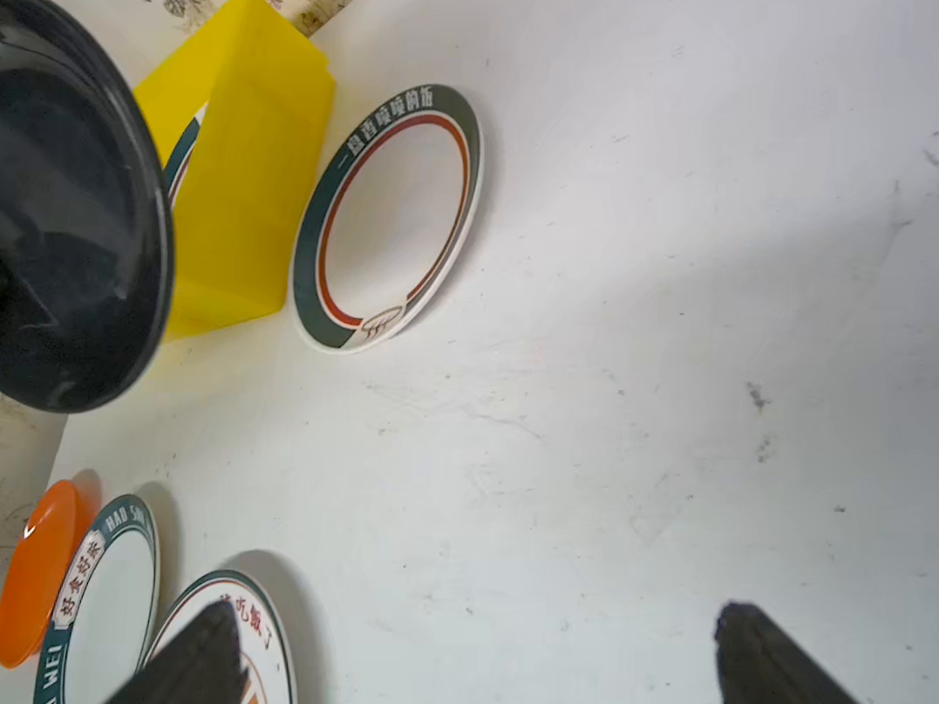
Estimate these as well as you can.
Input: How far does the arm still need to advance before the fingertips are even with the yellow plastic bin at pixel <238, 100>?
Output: 390 mm
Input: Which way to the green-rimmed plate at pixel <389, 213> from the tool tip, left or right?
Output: left
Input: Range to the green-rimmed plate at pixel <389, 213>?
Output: 405 mm
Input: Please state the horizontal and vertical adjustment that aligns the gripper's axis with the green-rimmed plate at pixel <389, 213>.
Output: 53 mm to the left, 46 mm down
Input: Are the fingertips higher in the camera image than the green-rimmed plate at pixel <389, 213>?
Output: no
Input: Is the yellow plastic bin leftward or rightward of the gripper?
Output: left
